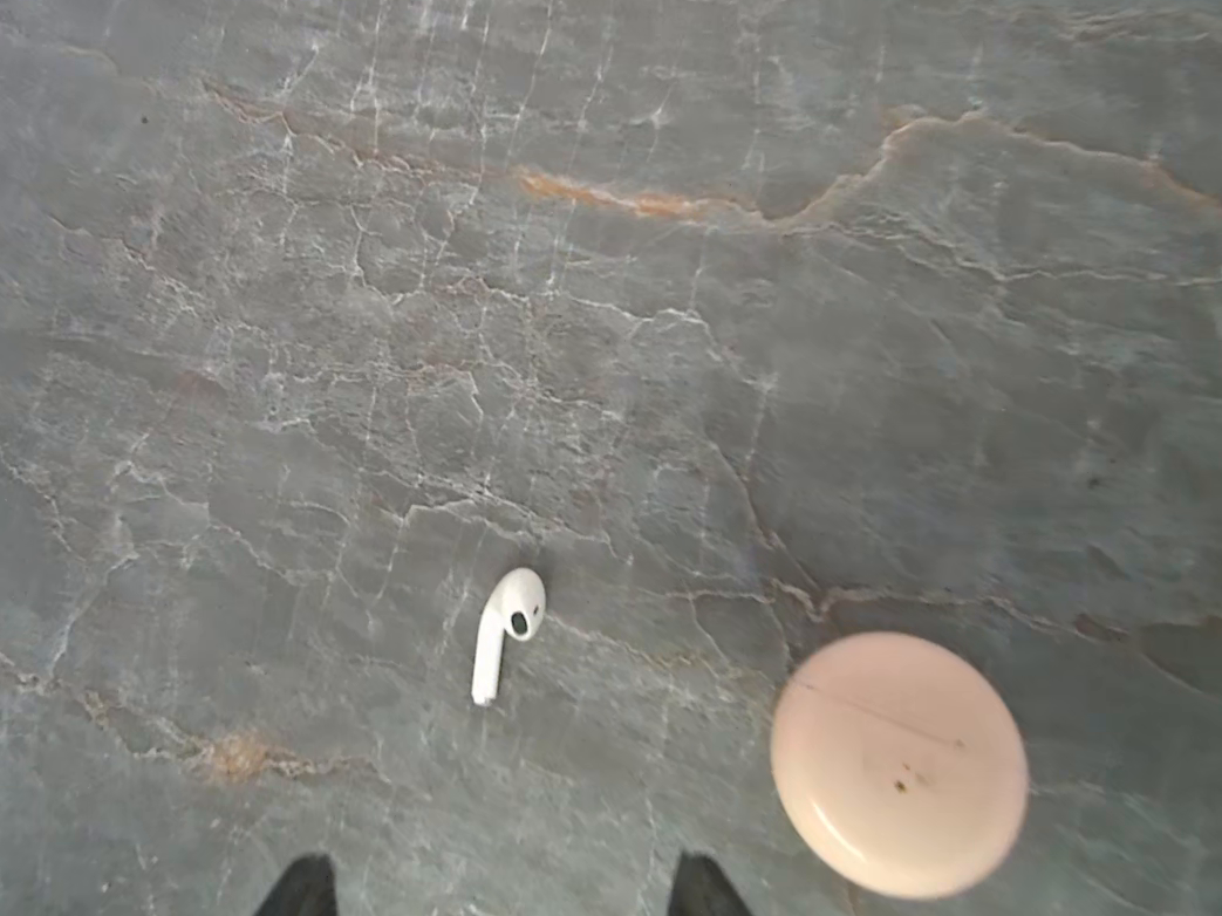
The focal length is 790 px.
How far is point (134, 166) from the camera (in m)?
0.255
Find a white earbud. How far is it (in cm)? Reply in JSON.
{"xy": [514, 603], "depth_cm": 19.3}
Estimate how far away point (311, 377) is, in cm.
22.7
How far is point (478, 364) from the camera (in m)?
0.219
